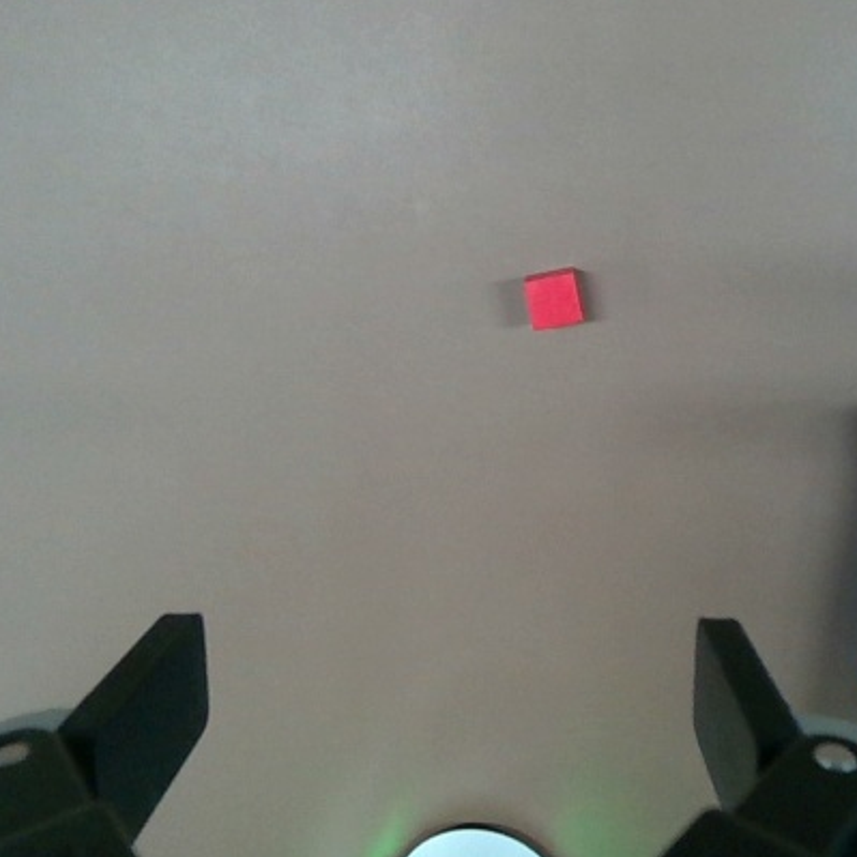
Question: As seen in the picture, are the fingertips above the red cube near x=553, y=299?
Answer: Nope.

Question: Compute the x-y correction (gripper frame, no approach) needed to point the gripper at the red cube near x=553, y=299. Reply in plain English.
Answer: It's 4.3 cm to the right and 6.5 cm up.

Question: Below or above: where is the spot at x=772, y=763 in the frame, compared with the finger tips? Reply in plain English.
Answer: The spot at x=772, y=763 appears below the finger tips in the frame.

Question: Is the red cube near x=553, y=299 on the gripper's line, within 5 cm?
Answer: Nope

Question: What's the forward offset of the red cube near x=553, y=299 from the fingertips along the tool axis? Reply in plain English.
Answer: 42.9 cm along the approach axis.

